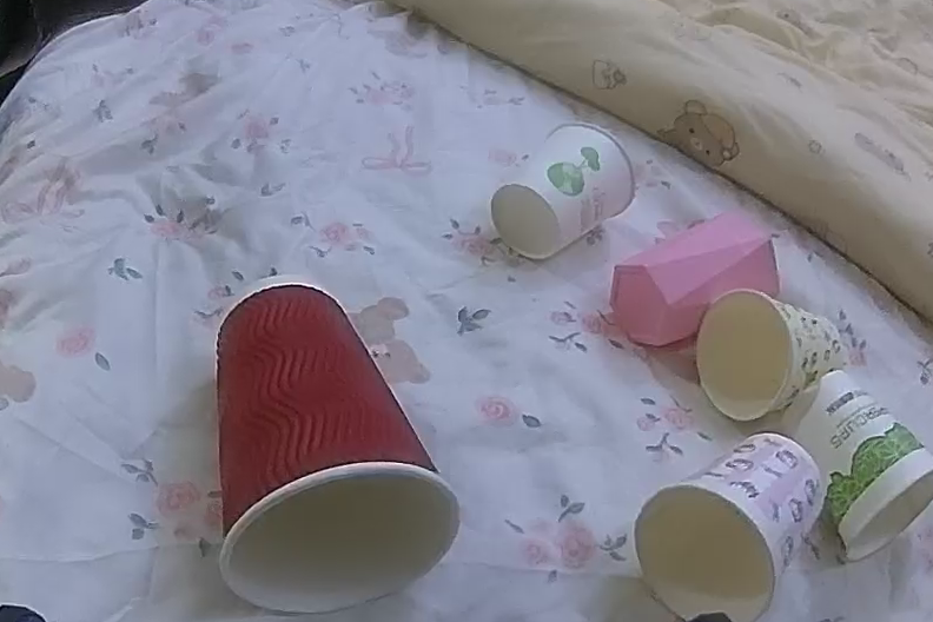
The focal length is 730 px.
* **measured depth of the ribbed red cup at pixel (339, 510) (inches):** 10
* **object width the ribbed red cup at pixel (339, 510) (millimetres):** 72
